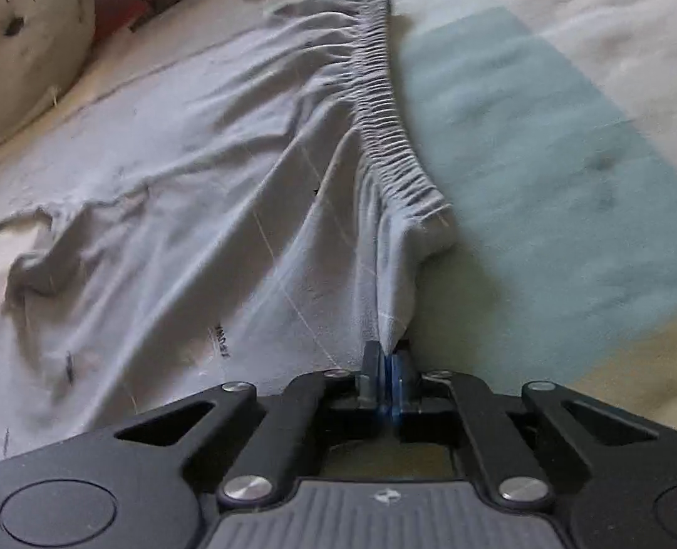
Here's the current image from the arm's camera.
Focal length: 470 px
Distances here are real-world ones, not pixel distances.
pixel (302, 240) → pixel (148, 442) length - 14.2 centimetres
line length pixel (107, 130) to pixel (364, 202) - 33.0 centimetres
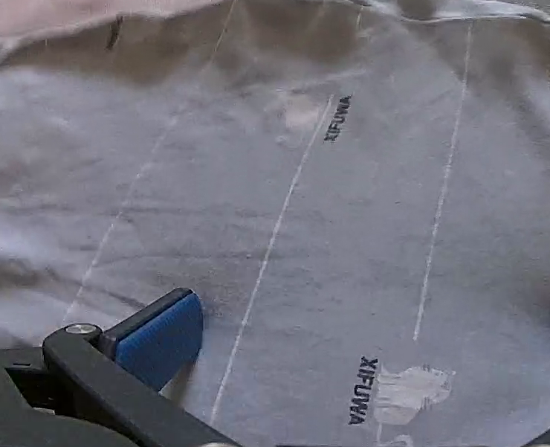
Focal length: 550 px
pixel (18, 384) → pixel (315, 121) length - 13.0 centimetres
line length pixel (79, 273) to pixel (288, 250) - 6.9 centimetres
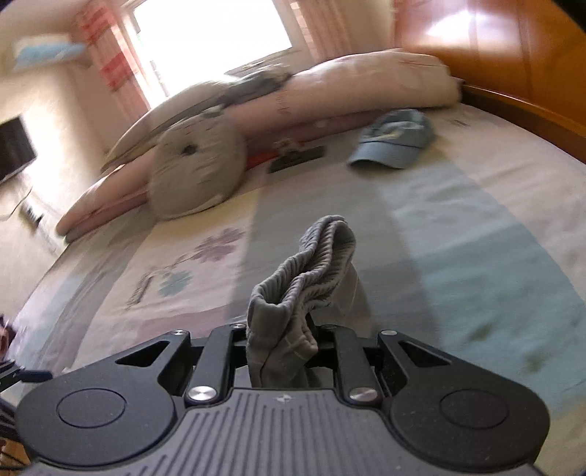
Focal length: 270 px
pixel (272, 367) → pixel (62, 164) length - 255.6 centimetres
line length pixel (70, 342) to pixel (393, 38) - 198.3 centimetres
